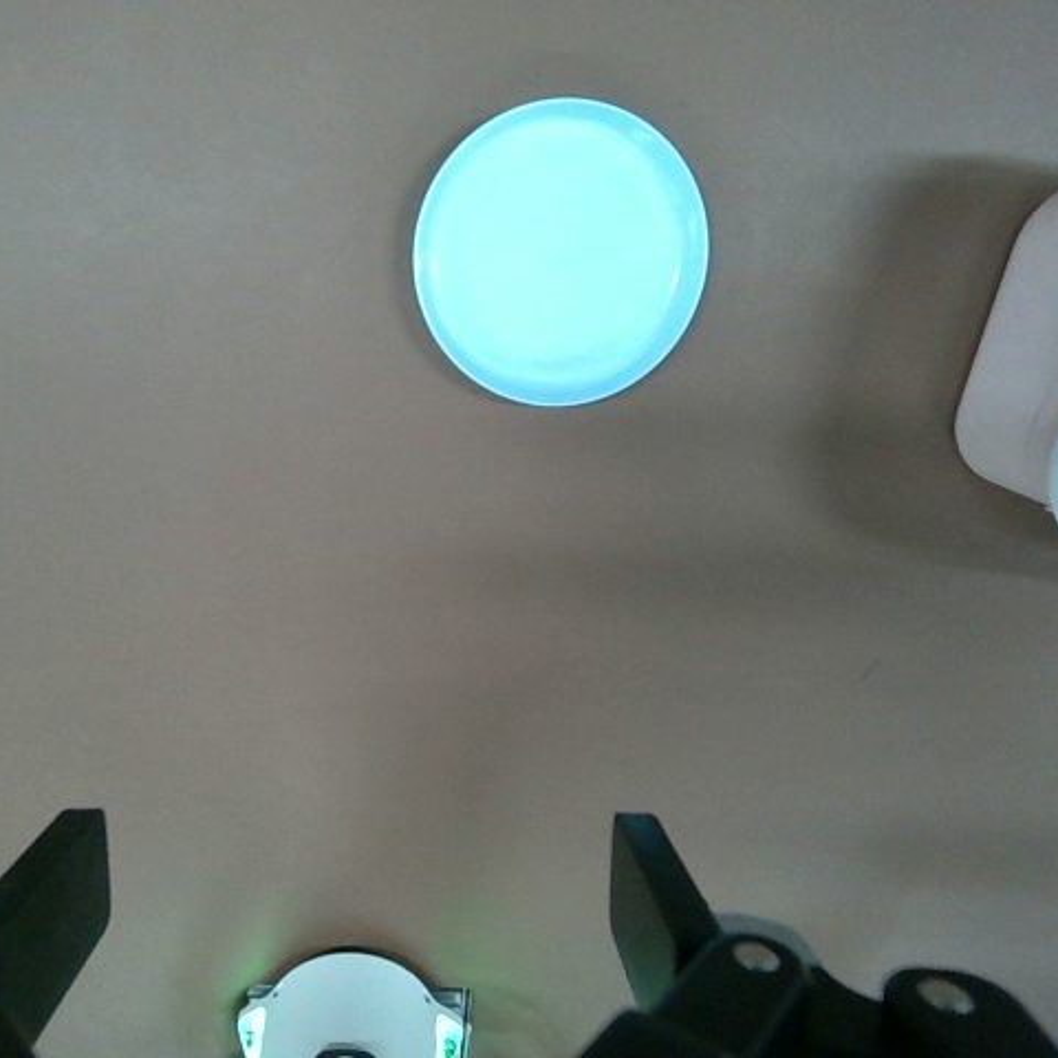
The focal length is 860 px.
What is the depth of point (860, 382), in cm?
57.7
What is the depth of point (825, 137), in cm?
53.4
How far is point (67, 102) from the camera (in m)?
0.525
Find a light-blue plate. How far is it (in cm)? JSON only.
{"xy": [560, 230], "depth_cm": 54.4}
